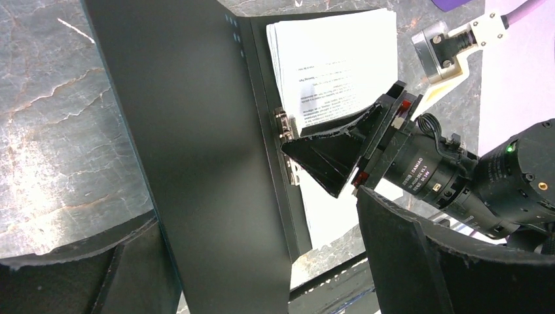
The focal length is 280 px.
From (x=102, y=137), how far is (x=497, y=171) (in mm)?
308

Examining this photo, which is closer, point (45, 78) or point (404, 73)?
point (45, 78)

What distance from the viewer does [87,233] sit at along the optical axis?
24.8cm

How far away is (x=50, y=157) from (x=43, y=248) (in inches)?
3.02

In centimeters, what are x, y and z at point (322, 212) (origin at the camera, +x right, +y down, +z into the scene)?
(5.8, 7.6, 40.1)

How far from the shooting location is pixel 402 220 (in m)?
0.095

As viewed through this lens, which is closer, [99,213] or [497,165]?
[497,165]

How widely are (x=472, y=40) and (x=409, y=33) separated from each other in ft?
1.004

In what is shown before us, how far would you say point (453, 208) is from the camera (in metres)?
0.232

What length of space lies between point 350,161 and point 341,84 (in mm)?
173

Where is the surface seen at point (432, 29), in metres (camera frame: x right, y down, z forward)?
(0.109, -0.093, 0.204)

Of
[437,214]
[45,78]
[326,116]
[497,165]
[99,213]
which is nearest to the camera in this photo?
[497,165]

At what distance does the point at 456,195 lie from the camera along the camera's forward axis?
0.227 m

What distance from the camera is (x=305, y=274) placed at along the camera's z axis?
0.400 m

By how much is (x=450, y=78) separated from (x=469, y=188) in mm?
87

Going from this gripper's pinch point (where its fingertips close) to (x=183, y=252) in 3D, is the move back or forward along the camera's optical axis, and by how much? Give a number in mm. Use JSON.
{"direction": "back", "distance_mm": 44}

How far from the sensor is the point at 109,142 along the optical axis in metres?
0.250

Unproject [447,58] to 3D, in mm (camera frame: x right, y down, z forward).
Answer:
(121, -73, 205)

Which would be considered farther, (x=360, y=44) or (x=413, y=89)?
(x=413, y=89)

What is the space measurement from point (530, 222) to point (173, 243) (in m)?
0.229

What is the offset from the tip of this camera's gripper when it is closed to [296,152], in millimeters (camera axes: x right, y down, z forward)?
(17, -24, 138)

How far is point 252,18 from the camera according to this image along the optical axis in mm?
311

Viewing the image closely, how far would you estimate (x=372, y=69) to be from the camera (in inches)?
16.69

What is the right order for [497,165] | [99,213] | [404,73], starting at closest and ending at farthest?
[497,165], [99,213], [404,73]

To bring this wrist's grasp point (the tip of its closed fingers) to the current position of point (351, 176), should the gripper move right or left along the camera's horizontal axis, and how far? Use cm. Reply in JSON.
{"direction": "right", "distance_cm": 6.5}

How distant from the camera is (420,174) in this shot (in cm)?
23.5

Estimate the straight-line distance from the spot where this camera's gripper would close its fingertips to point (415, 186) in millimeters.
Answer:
148
